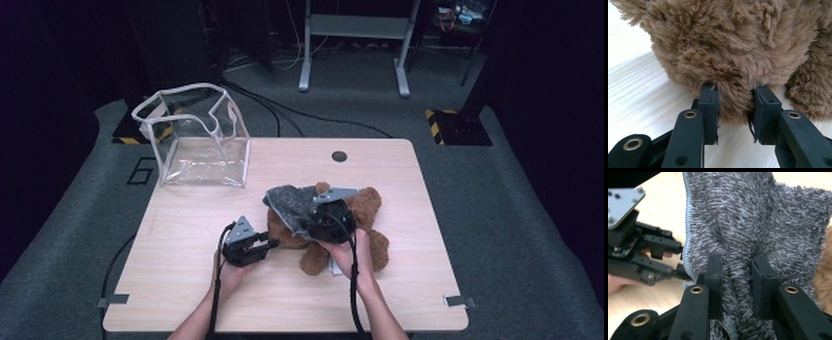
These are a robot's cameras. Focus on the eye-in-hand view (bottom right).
depth reading for the grey cloth seen at (756,217):
10.3 centimeters
nearer item, the spot at pixel (797,203) vs the spot at pixel (683,204):
the spot at pixel (797,203)
the spot at pixel (738,187) observed depth:
10.1 centimeters
estimated 3D distance, the spot at pixel (677,298) to the grey cloth seen at (756,217):
19.1 centimeters
